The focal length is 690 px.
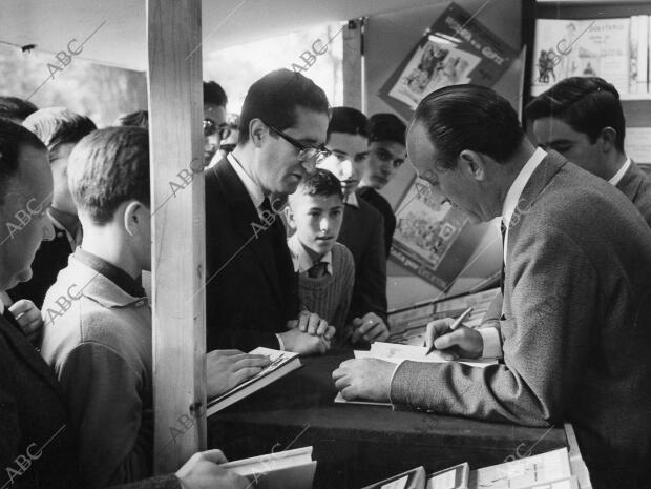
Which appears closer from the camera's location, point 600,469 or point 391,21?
point 600,469

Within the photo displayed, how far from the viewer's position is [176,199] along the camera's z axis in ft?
4.15

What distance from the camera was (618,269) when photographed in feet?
4.46

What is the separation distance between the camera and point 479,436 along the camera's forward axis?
131 cm

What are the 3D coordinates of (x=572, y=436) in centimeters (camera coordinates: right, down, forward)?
(48, 37, 135)

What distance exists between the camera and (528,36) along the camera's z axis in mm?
3869

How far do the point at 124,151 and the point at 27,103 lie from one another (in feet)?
4.43

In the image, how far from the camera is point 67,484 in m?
1.27

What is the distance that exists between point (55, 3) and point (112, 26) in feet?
1.61

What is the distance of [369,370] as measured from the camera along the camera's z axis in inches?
59.9

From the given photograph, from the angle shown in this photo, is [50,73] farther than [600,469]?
Yes

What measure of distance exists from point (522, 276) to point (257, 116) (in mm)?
1080

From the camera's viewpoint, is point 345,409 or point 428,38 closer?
point 345,409

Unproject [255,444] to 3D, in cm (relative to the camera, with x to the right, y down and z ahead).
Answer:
(-14, 41, 140)

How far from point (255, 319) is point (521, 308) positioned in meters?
0.90

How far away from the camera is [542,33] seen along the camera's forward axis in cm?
386

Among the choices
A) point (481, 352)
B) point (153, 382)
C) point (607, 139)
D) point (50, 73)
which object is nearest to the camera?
point (153, 382)

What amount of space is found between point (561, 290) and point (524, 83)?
9.22 feet

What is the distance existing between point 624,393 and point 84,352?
1062mm

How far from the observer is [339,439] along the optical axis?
4.40 feet

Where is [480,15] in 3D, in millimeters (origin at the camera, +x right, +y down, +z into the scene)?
(905, -1337, 4035)

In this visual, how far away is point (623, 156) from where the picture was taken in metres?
2.57

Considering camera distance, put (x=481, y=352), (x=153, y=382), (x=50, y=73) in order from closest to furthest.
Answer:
(x=153, y=382) < (x=481, y=352) < (x=50, y=73)
